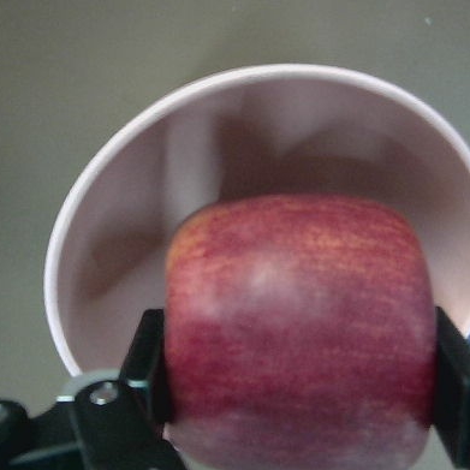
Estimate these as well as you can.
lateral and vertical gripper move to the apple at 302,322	0.1 centimeters to the right, 1.8 centimeters up
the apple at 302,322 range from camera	12.5 centimeters
